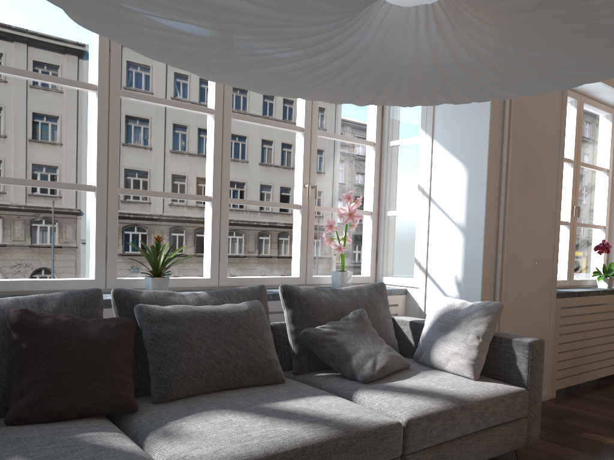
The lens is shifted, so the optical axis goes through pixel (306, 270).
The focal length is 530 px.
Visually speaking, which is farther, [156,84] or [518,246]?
[156,84]

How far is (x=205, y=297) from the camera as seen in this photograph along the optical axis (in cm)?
263

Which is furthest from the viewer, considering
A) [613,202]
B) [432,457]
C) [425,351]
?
[613,202]

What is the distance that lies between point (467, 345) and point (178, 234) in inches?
1996

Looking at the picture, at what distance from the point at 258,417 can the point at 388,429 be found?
520 millimetres

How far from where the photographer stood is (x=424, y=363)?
3.03 metres

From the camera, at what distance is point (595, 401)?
401 cm

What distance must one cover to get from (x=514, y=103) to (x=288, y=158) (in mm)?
49864

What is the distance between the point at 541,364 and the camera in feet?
9.20

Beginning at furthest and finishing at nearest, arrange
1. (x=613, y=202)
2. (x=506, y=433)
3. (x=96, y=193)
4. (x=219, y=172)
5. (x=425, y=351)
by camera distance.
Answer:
(x=613, y=202) > (x=219, y=172) > (x=425, y=351) > (x=96, y=193) > (x=506, y=433)

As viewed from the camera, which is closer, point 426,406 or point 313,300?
point 426,406

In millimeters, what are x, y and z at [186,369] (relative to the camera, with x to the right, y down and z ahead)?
(-512, 424, 2246)

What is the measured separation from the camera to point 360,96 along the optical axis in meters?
1.21

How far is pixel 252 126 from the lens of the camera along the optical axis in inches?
2042

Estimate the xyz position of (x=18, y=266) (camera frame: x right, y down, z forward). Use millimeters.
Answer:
(-27512, -287, 50633)

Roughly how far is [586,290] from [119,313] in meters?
3.68

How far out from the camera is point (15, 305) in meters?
2.10

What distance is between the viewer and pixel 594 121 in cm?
4924

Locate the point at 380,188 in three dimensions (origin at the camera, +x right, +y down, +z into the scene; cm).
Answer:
(57, -63, 412)

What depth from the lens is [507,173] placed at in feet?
11.4

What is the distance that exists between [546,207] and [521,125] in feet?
2.15

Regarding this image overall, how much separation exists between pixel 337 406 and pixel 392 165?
98.2 feet
